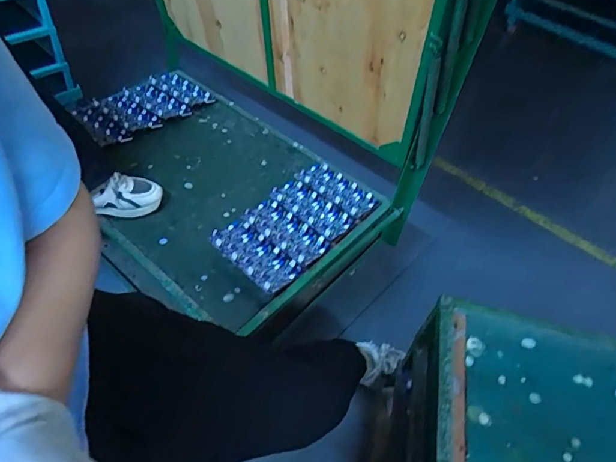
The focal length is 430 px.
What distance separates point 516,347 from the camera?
64.1 centimetres

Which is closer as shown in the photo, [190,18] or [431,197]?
[190,18]

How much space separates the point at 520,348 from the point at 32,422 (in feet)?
2.05

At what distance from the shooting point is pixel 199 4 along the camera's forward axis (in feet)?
3.72

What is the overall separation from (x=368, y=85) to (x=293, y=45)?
0.689 feet

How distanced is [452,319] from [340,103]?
0.61 metres

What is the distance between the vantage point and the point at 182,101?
1.32 m

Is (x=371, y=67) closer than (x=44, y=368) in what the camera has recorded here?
No

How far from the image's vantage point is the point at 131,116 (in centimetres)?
124.1

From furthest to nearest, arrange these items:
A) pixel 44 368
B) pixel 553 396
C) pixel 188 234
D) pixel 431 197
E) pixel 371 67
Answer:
1. pixel 431 197
2. pixel 188 234
3. pixel 371 67
4. pixel 553 396
5. pixel 44 368

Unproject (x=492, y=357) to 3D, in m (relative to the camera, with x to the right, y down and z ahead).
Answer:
(0.263, 0.180, 0.630)

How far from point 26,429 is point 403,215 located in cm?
100.0

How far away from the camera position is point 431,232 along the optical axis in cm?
150.1

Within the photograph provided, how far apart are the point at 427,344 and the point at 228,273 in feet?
1.42

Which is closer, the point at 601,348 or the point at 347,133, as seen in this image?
the point at 601,348

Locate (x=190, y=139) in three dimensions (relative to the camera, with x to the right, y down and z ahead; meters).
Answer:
(-0.335, -0.262, 1.211)

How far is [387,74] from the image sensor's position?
2.909 feet

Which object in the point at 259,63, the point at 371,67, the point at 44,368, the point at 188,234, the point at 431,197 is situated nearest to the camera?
the point at 44,368

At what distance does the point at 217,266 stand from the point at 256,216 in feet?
0.48

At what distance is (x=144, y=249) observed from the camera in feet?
3.12

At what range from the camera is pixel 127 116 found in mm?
1237

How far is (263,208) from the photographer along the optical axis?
3.403 feet

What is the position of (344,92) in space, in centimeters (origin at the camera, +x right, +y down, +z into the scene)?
(8.5, -32.8, 101.5)
